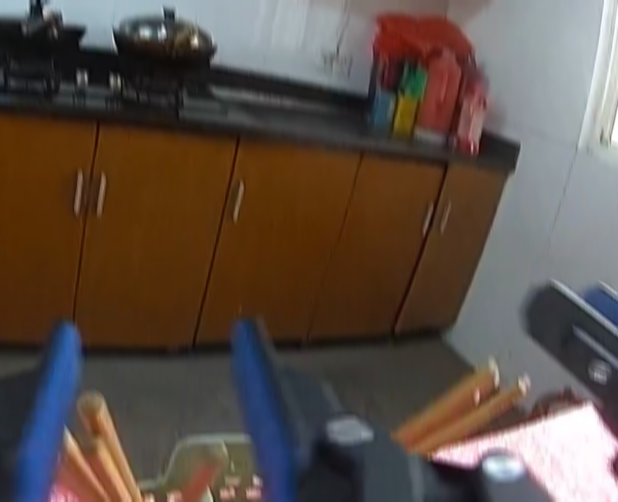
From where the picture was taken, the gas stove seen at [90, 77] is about 1.32 meters away.
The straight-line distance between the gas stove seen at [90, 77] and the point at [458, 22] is 1.67 meters.
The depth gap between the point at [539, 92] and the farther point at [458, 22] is 0.33 meters.
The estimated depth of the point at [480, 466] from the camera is 0.08 meters.
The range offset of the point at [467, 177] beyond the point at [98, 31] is 0.32 meters.
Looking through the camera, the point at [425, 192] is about 1.79 meters away.
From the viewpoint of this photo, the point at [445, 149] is 1.85 meters away.
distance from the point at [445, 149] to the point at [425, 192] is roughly 0.19 meters
